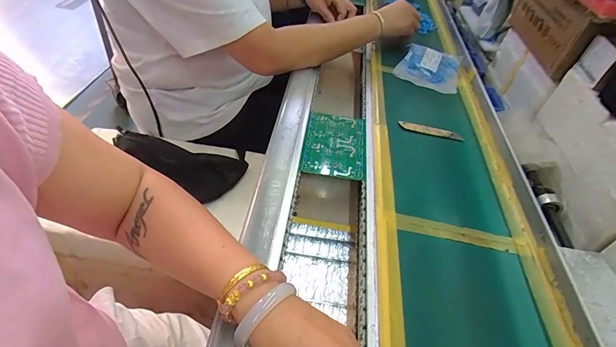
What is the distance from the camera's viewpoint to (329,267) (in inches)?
19.45

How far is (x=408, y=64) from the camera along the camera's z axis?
0.701 meters

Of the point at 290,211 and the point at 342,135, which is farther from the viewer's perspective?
the point at 342,135

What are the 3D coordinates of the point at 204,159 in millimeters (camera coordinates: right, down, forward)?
(-208, -28, 708)

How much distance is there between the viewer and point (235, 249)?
319 mm

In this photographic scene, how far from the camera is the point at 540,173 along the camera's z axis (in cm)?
63.2

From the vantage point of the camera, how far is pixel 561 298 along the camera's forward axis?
0.367 metres

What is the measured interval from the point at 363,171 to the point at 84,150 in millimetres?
334

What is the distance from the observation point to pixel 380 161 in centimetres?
50.2

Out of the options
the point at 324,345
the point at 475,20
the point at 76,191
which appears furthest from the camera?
the point at 475,20

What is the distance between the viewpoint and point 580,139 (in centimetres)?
58.5

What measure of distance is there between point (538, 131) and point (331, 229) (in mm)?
460

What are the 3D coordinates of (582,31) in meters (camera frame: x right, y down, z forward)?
(0.448, -0.232, 0.576)

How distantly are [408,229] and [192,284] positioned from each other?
9.94 inches

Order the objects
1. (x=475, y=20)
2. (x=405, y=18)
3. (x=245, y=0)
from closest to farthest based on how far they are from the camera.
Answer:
(x=245, y=0) → (x=405, y=18) → (x=475, y=20)

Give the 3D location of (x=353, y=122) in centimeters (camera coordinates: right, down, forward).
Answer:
(7.5, -8.4, 58.2)

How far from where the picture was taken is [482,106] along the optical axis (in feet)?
2.044

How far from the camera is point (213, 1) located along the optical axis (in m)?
0.580

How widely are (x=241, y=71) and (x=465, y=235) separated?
1.935ft

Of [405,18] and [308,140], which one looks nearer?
[308,140]

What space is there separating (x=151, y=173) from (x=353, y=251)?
292 millimetres

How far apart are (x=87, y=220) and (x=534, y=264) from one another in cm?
47.9

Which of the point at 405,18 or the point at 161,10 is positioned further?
the point at 405,18
